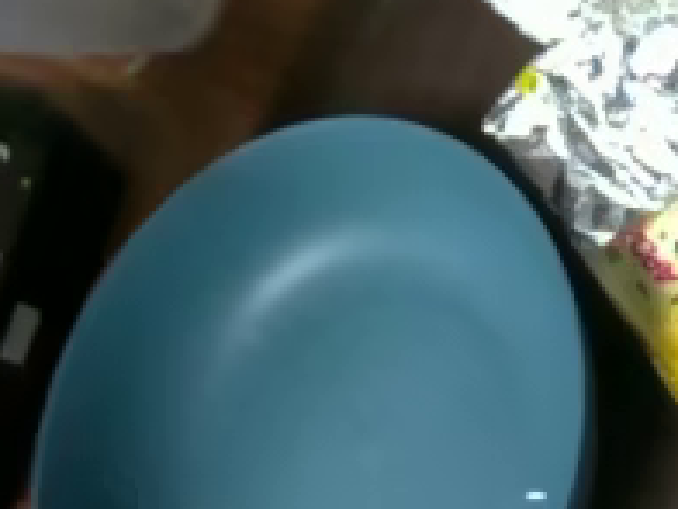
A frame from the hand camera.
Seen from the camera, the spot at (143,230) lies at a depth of 40.6 cm.
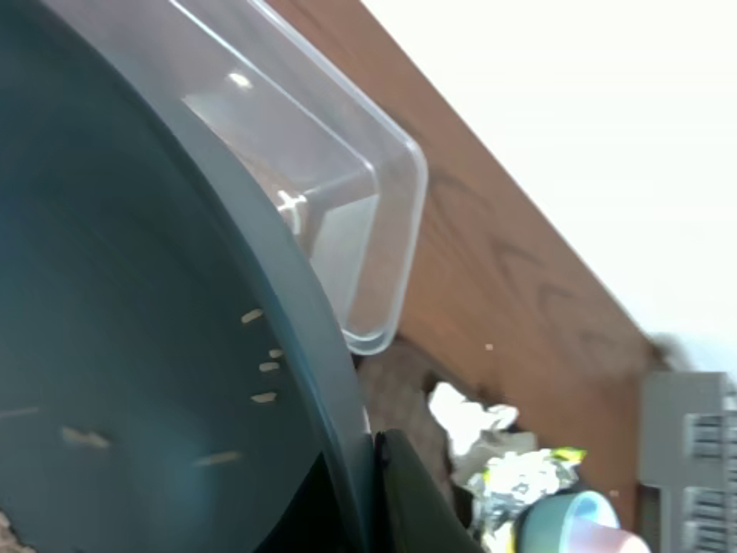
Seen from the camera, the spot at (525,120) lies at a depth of 50.7 cm.
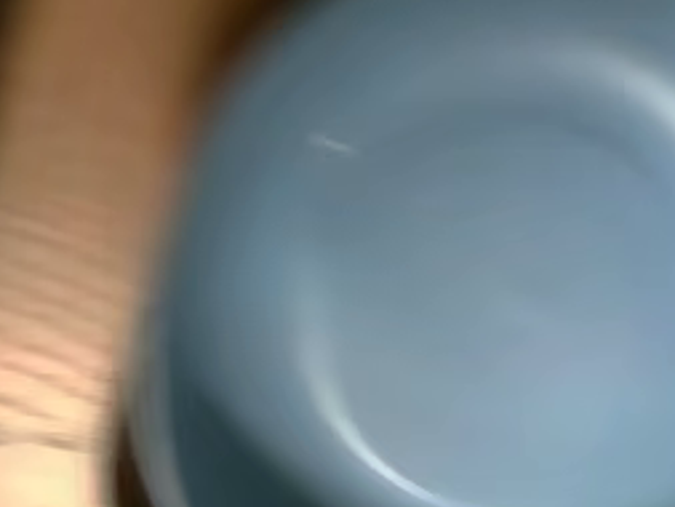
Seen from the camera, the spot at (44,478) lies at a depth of 24.8 cm.
